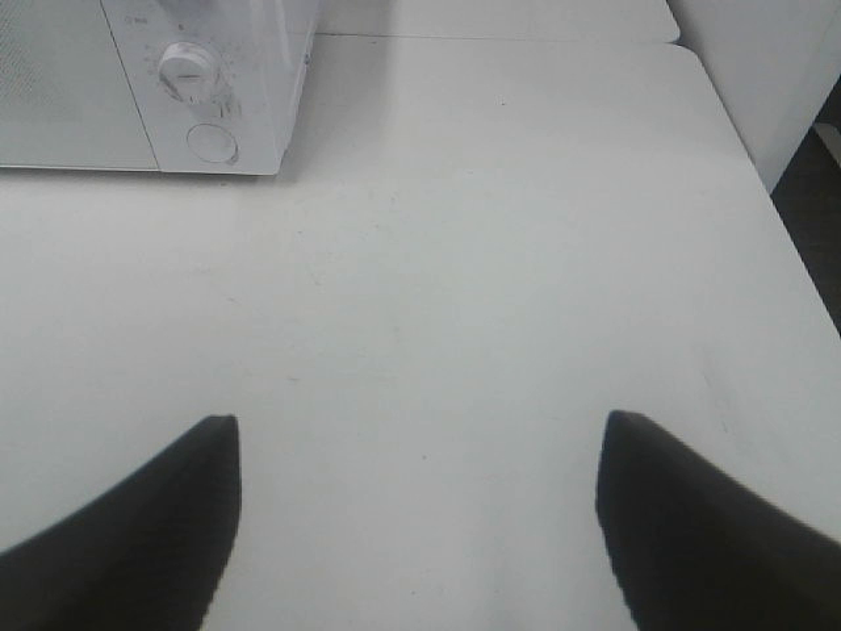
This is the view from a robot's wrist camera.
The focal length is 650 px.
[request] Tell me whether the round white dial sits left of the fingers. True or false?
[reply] True.
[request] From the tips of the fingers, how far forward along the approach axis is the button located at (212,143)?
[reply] 40.1 centimeters.
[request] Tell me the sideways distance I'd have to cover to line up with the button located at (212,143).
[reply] Left: 14.7 centimeters.
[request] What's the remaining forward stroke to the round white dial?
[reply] 35.2 centimeters.
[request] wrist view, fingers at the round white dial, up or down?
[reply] Up.
